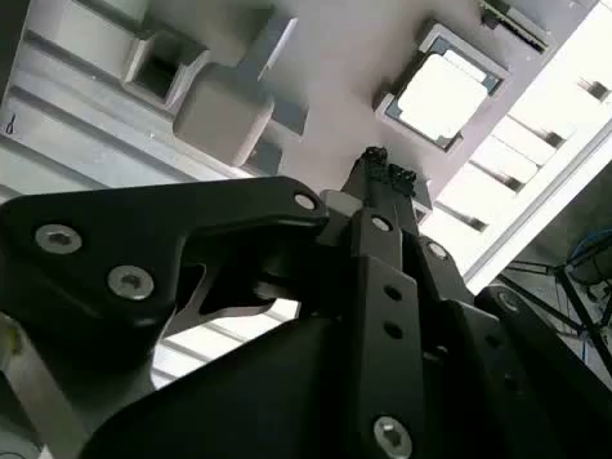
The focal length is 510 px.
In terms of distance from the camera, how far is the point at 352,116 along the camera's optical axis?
323 millimetres

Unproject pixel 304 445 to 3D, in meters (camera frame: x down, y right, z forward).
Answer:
(0.028, 0.000, 0.066)

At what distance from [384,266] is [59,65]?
305 millimetres

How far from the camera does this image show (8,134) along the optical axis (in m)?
0.36

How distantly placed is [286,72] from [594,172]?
0.716ft

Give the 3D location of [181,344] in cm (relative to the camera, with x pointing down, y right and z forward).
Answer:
(10.1, -10.9, 45.6)

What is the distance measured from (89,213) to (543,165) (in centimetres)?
32.7

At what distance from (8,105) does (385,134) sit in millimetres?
248

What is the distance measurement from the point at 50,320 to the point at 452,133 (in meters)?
0.28

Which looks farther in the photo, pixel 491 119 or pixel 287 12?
pixel 491 119

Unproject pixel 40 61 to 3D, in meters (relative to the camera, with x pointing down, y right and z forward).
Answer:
(-0.105, -0.166, 0.327)

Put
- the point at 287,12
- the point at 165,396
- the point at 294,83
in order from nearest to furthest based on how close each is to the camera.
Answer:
the point at 165,396 < the point at 287,12 < the point at 294,83

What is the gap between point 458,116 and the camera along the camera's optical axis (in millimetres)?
302

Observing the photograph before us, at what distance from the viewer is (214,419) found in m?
0.06

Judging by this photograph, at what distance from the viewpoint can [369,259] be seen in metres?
0.10

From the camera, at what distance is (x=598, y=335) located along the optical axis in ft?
3.50

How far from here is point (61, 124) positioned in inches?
13.77

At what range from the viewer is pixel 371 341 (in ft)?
0.26

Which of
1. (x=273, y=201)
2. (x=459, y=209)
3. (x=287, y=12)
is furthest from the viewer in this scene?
(x=459, y=209)

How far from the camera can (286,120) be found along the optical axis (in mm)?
298

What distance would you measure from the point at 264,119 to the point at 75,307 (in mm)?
128

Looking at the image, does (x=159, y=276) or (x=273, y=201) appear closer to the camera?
(x=159, y=276)

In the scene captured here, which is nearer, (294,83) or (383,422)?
(383,422)
